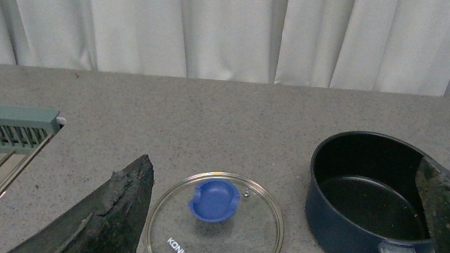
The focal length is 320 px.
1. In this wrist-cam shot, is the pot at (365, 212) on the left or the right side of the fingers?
right
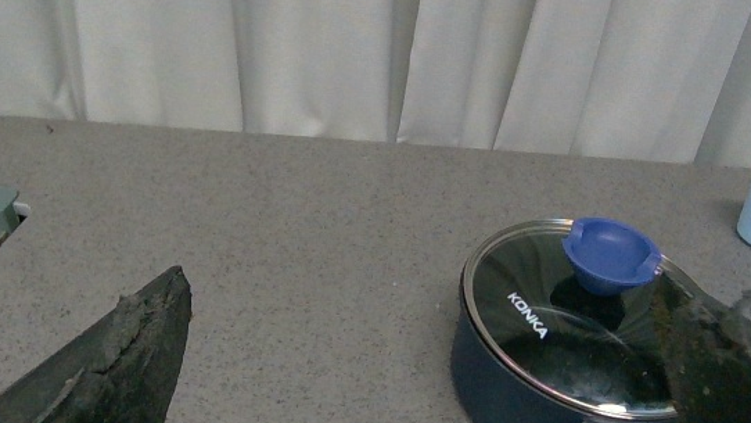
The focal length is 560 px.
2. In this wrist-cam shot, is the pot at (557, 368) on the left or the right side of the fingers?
right
